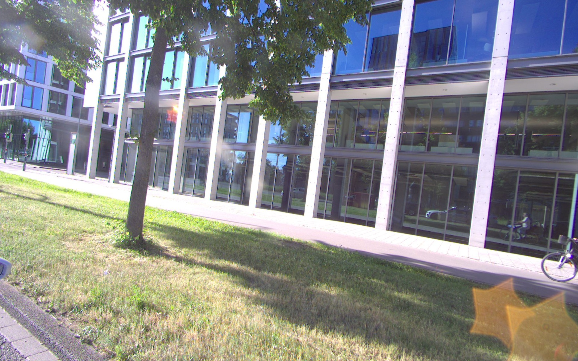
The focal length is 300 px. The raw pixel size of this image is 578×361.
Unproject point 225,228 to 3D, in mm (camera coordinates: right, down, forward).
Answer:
(-2115, 1258, 9634)

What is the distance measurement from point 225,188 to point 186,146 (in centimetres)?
1565

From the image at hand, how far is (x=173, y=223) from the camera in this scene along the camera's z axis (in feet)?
28.2

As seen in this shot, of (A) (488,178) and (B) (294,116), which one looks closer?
(B) (294,116)

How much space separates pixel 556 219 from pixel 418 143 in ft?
43.7

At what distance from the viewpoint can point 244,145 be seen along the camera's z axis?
2035 cm

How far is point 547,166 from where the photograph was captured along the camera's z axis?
12.1m

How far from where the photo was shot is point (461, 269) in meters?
7.65

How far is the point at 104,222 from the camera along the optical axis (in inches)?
294

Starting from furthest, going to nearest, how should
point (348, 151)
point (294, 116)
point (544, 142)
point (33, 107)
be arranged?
1. point (33, 107)
2. point (544, 142)
3. point (348, 151)
4. point (294, 116)

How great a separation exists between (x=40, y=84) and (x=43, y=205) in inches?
1689

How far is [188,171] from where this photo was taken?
23.4m

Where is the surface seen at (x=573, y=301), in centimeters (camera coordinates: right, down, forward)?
(566, 218, 593)

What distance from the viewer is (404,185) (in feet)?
54.2

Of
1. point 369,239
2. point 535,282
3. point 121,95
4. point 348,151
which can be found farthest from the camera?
point 121,95

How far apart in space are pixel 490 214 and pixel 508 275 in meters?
6.48

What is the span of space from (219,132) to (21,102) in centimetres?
3650

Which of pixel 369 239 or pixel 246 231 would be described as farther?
pixel 369 239

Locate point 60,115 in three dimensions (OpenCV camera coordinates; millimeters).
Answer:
(-31933, -9738, 41249)

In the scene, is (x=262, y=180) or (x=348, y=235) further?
(x=262, y=180)

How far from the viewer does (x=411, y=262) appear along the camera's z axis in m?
7.81

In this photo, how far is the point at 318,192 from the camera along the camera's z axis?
51.4ft

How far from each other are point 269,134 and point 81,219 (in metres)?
11.9
